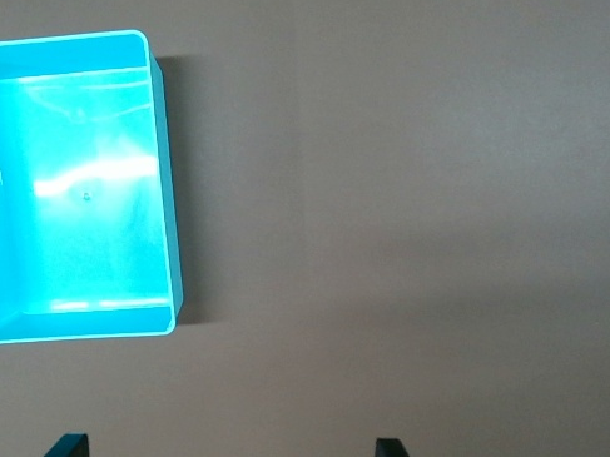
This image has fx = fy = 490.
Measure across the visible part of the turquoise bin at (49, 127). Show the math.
Physical span ≈ 32.6 cm
Edge pixels: (38, 39), (66, 338)
Apparent span = √((66 − 38)² + (338 − 39)²) = 300 px
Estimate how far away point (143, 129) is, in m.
0.60
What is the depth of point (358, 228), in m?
0.62
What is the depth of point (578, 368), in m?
0.64
